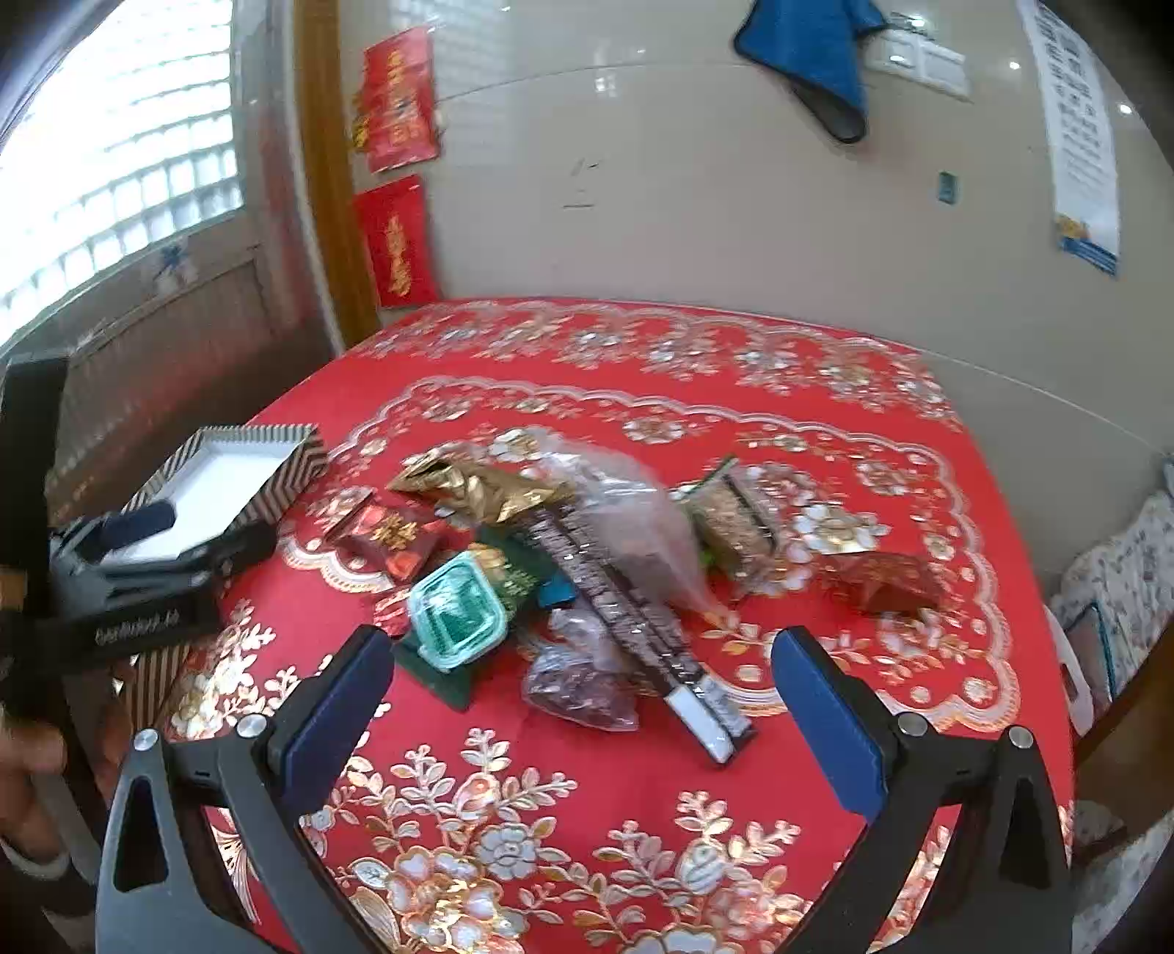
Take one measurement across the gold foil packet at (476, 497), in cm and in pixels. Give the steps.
Actual size ≈ 3.1 cm
Edges: (471, 516), (486, 465)
Size in the image = √((486 − 471)² + (516 − 465)²) = 53 px
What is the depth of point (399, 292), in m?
0.78
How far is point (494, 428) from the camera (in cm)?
39.1
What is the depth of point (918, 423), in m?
0.36
